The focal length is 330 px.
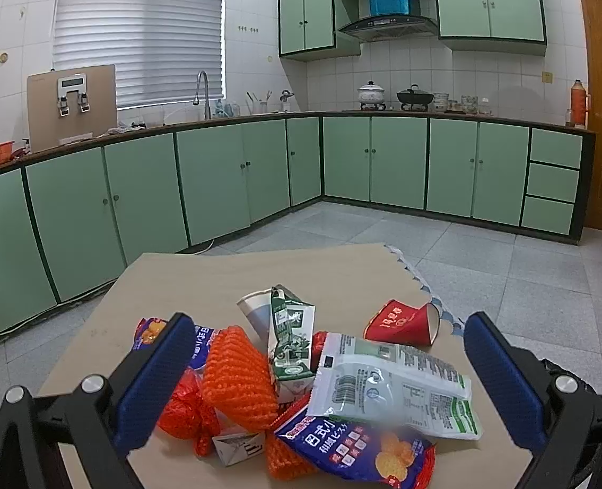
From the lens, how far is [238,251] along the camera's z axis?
76.65 inches

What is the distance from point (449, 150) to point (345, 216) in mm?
901

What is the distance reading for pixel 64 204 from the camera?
121.6 cm

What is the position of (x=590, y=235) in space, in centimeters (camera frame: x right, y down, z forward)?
(211.9, -3.1, 171.2)

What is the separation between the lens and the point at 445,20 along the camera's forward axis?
170.7 centimetres

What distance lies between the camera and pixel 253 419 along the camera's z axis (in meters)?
0.226

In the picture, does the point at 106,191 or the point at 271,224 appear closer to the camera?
the point at 106,191

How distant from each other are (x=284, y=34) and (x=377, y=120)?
1.300 metres

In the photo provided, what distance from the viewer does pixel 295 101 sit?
293.0 centimetres

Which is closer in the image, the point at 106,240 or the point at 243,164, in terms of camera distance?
the point at 106,240

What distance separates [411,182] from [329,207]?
70.5cm

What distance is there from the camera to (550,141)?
1.512 m

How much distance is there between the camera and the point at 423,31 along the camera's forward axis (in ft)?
6.838

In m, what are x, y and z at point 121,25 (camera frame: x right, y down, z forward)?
(-1.231, -1.400, 1.548)

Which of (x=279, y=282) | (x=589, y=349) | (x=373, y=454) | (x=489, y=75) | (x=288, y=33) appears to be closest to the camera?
(x=373, y=454)

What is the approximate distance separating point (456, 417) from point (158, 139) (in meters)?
1.714

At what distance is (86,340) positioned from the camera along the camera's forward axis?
15.93 inches

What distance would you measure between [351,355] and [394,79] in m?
2.802

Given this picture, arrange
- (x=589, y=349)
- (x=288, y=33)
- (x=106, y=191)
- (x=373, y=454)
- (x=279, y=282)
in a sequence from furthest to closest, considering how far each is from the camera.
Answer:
(x=288, y=33)
(x=106, y=191)
(x=589, y=349)
(x=279, y=282)
(x=373, y=454)

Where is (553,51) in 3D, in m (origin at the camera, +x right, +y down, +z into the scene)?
(1.882, -1.452, 1.581)

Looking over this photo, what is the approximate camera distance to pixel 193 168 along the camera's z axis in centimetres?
175.0

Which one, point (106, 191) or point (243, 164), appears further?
point (243, 164)

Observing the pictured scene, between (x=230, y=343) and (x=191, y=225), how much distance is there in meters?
1.676
